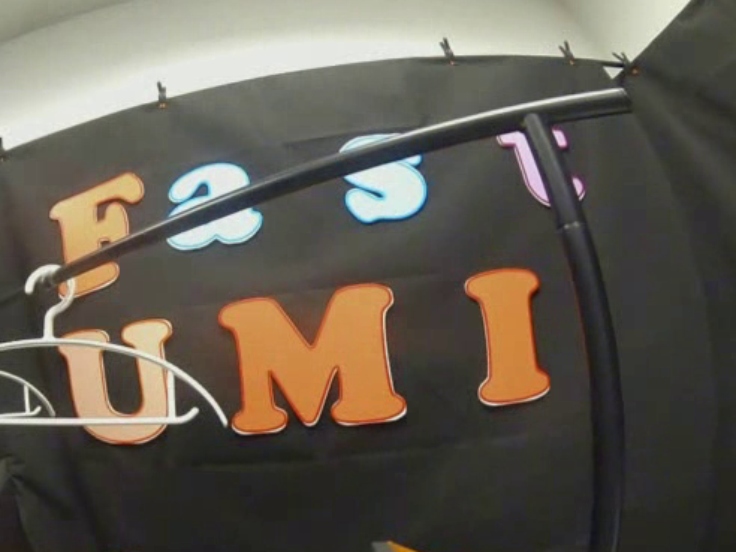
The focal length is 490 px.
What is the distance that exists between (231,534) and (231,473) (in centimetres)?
17.8

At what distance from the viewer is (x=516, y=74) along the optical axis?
123.2 centimetres

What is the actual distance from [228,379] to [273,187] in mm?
762

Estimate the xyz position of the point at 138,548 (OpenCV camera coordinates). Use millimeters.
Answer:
(-552, 780, 925)

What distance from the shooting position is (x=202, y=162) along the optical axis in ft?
3.834

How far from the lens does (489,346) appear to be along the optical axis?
3.339 ft

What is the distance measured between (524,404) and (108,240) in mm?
1109

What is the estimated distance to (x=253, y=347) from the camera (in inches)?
40.29

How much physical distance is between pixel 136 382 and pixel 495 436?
854 millimetres

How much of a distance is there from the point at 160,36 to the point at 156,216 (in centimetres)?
129.3

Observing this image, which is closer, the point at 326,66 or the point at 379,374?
the point at 379,374

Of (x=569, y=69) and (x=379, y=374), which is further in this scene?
(x=569, y=69)

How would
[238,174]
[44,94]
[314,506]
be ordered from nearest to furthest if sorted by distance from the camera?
[314,506] < [238,174] < [44,94]

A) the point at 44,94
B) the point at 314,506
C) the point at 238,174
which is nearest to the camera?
the point at 314,506

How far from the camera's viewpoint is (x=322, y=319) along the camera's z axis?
1.038 m

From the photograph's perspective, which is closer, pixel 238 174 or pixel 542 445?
pixel 542 445

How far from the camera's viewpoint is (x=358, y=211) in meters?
1.108

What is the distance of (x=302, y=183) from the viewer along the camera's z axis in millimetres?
361

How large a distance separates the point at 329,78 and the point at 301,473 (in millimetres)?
1157

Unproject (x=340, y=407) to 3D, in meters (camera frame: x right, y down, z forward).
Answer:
(-0.053, 0.316, 0.988)

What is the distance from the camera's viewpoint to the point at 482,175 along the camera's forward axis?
113.0 centimetres

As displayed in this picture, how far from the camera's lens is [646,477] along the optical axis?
92.9 centimetres

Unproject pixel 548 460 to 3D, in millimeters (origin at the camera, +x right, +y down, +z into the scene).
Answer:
(428, 433, 951)
